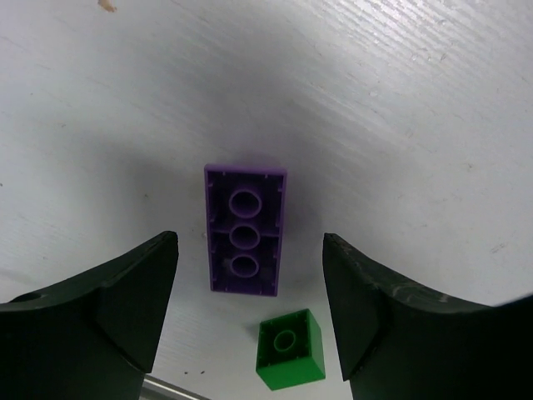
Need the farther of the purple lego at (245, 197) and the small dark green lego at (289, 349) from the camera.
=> I think the small dark green lego.
